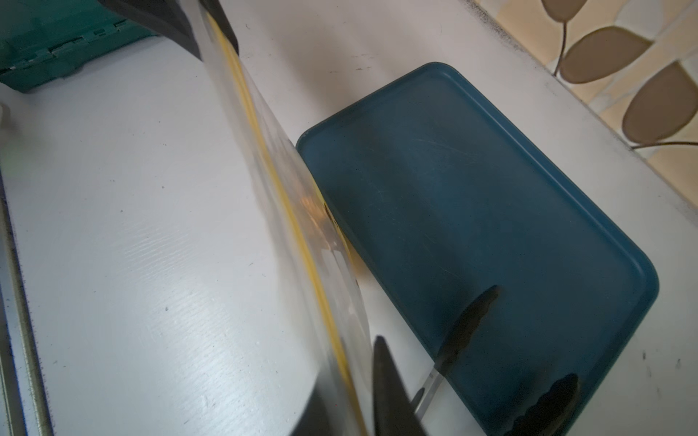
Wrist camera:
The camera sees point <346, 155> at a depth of 304 millimeters.
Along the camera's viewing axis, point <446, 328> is 246 millimeters out.
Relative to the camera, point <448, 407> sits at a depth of 226 millimeters.
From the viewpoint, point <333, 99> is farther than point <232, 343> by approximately 109 millimeters.
